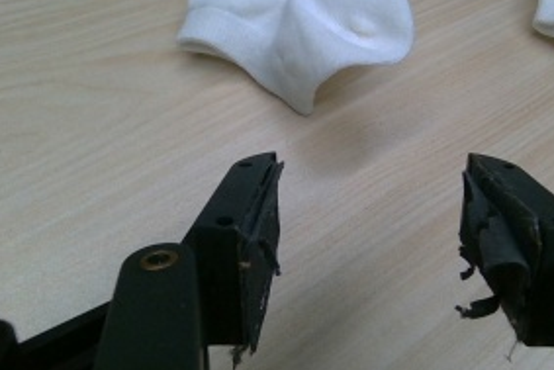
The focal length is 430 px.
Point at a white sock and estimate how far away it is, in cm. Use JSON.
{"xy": [298, 12], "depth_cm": 15.6}
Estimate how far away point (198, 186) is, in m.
0.146
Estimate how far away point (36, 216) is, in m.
0.131
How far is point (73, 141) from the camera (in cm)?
14.7
